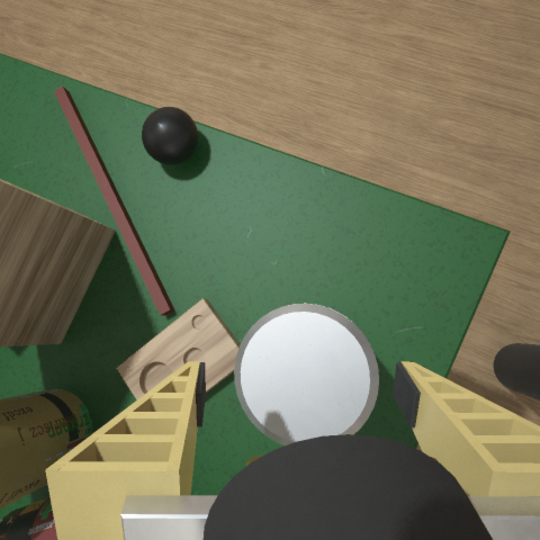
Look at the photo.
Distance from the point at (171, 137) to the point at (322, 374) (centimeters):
20.7 cm
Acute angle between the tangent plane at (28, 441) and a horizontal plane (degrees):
90 deg
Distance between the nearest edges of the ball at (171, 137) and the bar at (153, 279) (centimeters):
4.3 cm
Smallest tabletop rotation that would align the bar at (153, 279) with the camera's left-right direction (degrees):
61 deg
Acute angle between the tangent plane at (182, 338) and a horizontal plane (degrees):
0 deg
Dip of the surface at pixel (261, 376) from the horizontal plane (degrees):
0 deg
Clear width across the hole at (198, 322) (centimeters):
1.1 cm
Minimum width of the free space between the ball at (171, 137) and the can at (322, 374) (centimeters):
14.4 cm
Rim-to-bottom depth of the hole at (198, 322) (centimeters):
0.3 cm
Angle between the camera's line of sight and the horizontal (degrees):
78 deg
